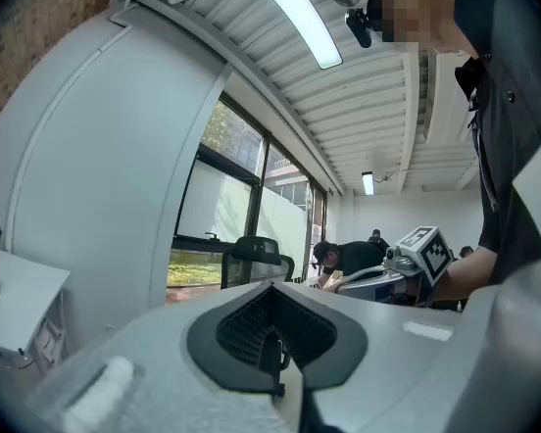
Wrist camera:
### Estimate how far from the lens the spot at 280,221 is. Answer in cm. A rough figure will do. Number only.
229

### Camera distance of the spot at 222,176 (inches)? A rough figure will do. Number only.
58

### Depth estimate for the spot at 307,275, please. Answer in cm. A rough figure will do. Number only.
296

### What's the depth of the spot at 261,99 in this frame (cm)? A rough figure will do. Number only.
147

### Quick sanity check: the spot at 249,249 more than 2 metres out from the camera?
no

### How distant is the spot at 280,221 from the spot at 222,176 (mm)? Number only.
1161

